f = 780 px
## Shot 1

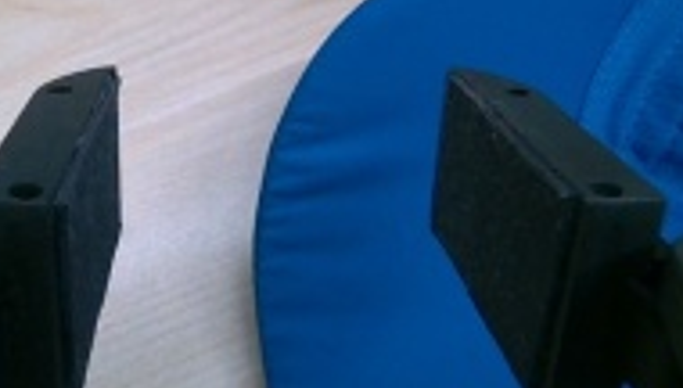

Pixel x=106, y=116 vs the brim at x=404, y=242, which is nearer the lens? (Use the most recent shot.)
Pixel x=106, y=116 is in front.

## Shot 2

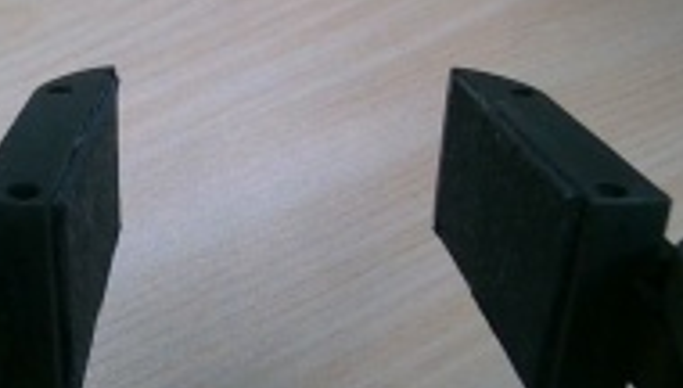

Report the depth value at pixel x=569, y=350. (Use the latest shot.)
I'd say 0.087m.

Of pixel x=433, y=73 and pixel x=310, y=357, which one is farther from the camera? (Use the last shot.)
That's pixel x=433, y=73.

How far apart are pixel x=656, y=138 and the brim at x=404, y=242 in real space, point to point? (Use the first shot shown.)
About 0.062m, straight-line.

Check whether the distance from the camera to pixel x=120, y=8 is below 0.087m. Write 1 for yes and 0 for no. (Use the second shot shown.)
0

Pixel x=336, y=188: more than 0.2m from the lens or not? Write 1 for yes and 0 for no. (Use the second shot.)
0

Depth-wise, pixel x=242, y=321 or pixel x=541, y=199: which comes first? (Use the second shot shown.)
Pixel x=541, y=199 sits closer.

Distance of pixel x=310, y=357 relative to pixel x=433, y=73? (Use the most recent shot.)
roughly 0.076m

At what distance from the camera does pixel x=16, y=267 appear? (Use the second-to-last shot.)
That's 0.074m.

